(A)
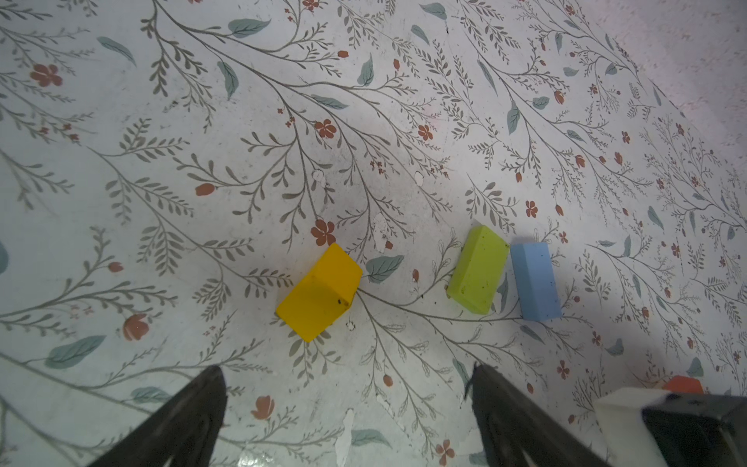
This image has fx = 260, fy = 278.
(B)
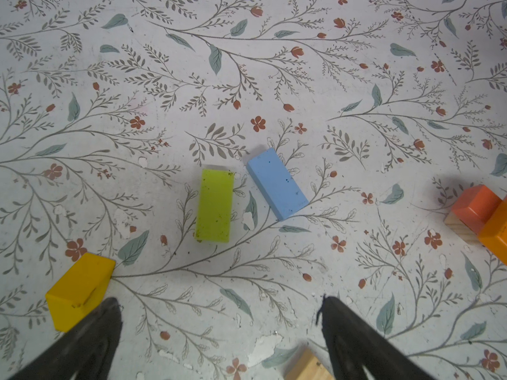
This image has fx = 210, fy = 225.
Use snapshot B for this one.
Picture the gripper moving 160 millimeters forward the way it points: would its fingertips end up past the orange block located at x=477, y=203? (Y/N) Y
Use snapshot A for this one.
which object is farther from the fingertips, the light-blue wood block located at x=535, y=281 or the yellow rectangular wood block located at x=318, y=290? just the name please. the light-blue wood block
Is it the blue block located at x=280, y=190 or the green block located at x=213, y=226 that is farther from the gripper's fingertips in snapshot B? the blue block
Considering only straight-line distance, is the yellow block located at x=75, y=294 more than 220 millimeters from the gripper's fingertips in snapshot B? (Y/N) N
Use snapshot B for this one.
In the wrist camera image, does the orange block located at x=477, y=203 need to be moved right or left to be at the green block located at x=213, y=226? left
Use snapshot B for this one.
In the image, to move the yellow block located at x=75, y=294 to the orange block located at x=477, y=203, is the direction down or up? up
